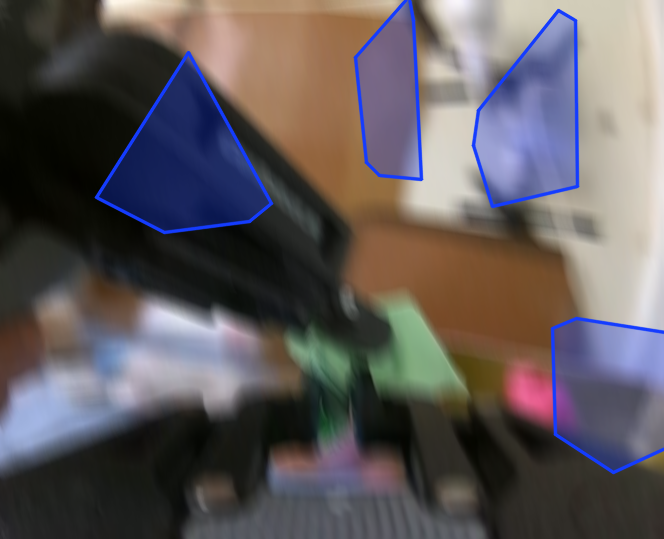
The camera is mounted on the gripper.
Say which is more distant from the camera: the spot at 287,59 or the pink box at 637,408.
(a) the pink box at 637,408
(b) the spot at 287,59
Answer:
b
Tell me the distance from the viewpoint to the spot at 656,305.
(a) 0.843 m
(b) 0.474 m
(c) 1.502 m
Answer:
b
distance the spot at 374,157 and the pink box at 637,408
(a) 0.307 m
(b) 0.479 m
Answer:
b
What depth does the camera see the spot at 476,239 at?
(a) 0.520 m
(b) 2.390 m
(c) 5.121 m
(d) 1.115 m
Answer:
a
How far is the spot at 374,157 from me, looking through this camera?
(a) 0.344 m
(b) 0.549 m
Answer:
b
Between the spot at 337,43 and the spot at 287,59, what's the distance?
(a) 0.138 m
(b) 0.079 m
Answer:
b
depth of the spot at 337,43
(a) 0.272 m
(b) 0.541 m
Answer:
b
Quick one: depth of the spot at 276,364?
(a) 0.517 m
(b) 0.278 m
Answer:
a
